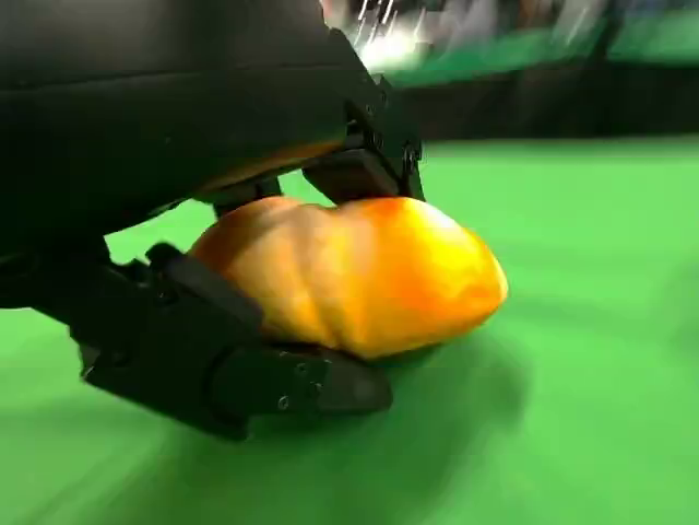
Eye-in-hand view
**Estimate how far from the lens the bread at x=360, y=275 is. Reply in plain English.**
The camera is 11 cm from the bread at x=360, y=275.

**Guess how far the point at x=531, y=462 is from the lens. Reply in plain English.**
11 cm from the camera.

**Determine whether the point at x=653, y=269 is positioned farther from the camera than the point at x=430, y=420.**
yes

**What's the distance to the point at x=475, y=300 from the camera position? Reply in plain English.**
I'd estimate 12 cm.

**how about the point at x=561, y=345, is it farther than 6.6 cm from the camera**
yes

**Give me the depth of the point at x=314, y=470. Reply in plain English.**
That's 11 cm.

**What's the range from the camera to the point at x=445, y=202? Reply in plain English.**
Looks like 34 cm.

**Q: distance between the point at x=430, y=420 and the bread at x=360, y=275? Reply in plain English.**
I'd say 5 cm.

